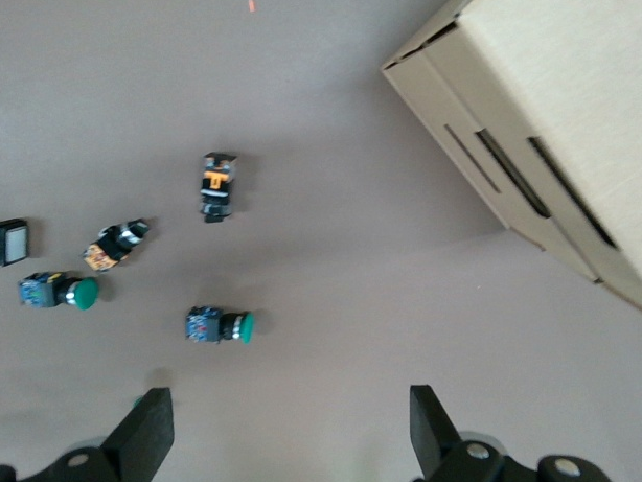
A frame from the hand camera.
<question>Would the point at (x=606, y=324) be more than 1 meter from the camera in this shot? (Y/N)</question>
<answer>N.</answer>
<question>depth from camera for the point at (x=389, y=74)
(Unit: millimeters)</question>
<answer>Around 421 millimeters.</answer>
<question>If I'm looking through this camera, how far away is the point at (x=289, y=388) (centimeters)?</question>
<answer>55.1 centimeters from the camera.</answer>
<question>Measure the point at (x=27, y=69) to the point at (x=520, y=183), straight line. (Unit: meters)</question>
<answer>approx 0.493 meters</answer>
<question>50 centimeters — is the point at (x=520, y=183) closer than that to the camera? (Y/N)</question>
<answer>Y.</answer>
